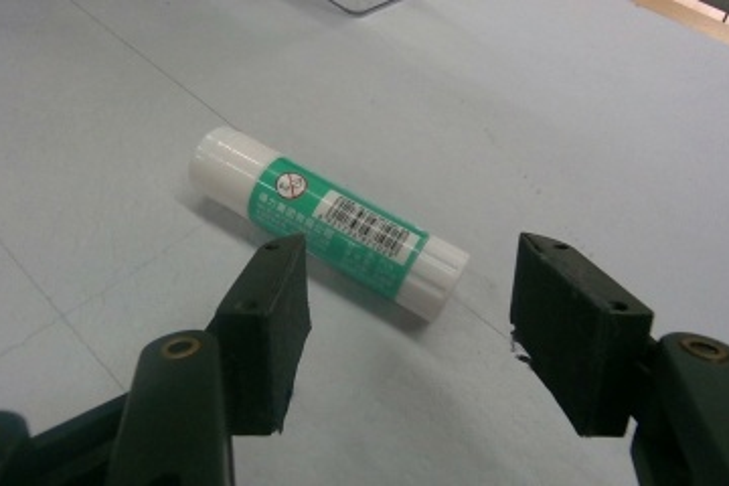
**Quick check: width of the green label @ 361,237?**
0.022 metres

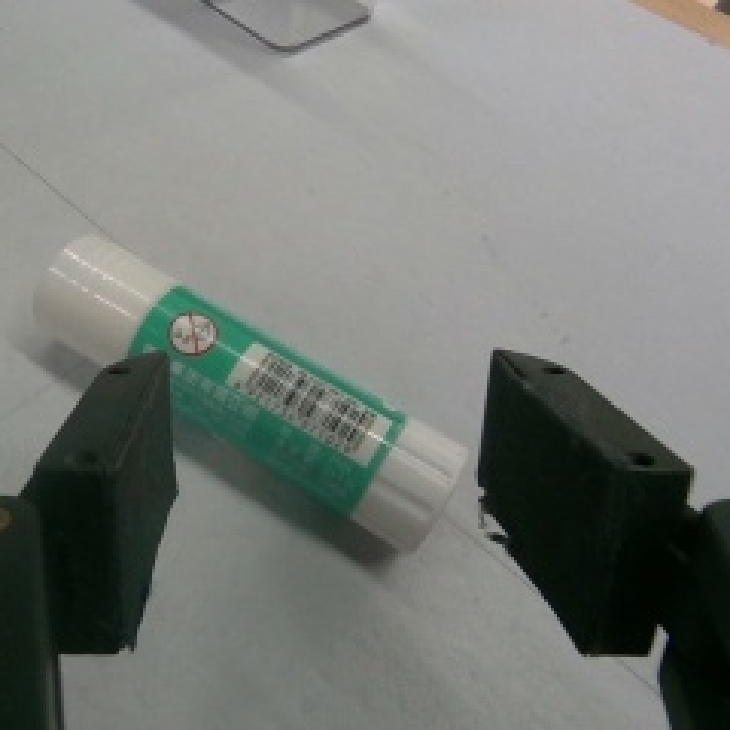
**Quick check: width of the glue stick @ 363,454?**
0.023 metres

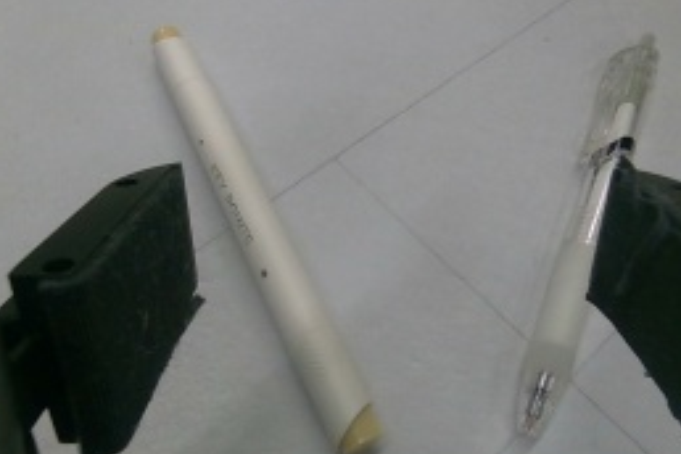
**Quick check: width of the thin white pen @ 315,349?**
0.012 metres

